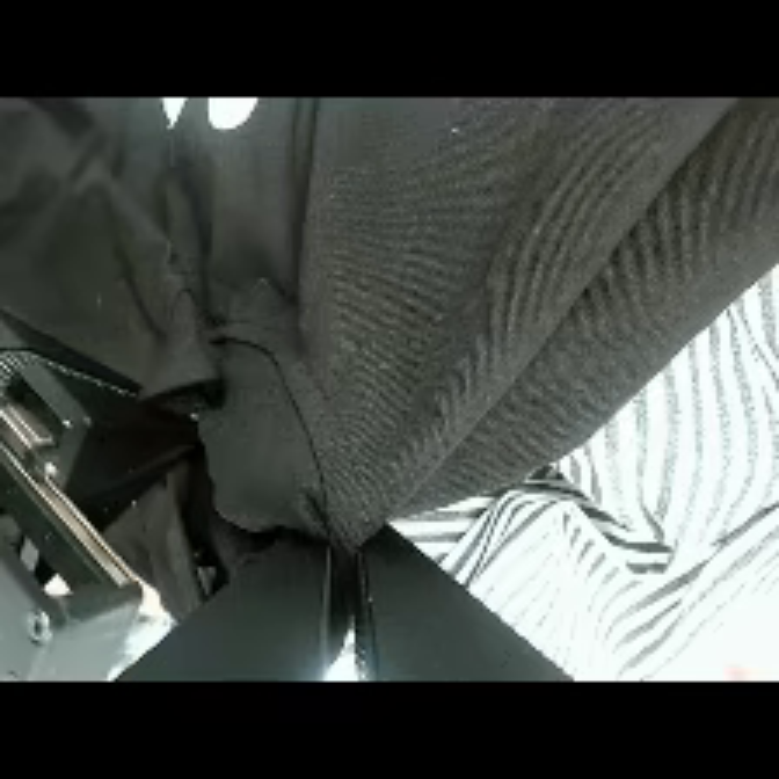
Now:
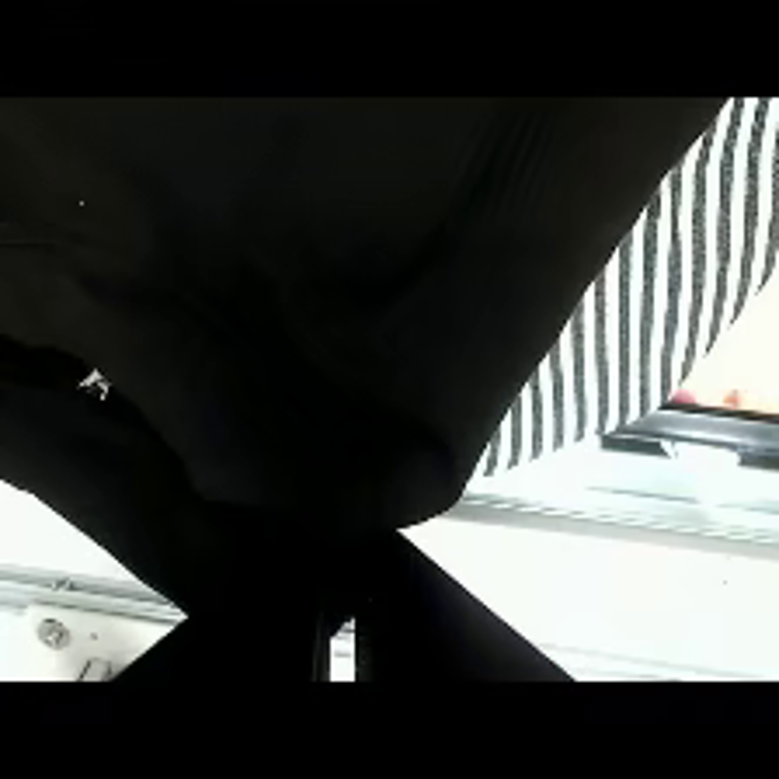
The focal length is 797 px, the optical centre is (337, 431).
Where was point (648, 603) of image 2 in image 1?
out of view
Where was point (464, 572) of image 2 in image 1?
out of view
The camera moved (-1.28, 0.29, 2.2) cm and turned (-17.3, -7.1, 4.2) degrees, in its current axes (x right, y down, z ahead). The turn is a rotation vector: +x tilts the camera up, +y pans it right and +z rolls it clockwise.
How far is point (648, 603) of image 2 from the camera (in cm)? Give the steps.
In image 1: out of view, so can't triangulate
Estimated depth ≈ 40.2 cm
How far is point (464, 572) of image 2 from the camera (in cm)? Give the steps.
In image 1: out of view, so can't triangulate
Estimated depth ≈ 41.1 cm
